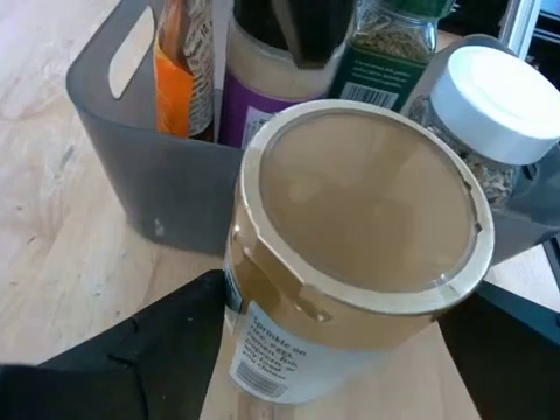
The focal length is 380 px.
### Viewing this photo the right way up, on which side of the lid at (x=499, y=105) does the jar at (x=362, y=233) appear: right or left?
left

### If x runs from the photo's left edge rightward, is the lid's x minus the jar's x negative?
no

